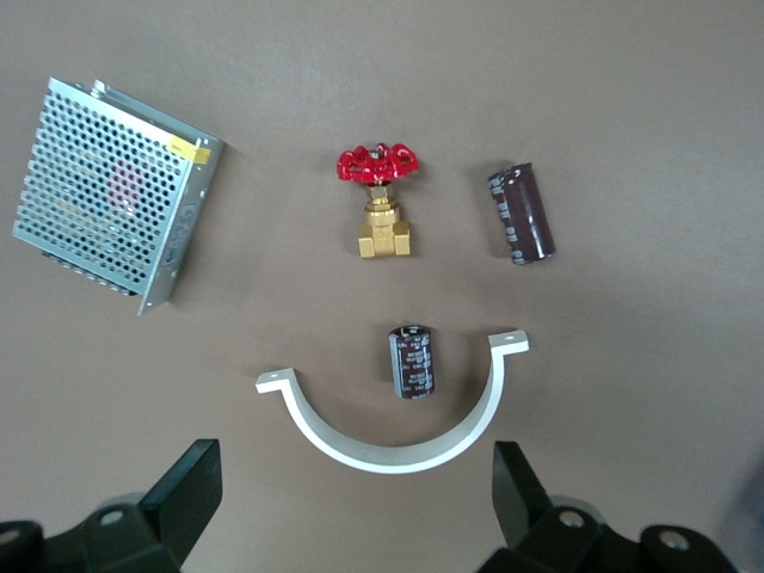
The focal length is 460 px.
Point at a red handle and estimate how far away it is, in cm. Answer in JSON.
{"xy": [380, 166], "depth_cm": 28.0}
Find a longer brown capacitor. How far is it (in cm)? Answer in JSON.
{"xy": [523, 215], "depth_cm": 29.7}
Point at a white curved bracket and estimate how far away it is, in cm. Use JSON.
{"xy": [393, 457], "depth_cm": 36.0}
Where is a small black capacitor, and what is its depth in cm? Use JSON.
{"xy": [411, 359], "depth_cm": 32.3}
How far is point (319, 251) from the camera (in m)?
0.338
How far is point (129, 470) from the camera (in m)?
0.395
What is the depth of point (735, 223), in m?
0.313
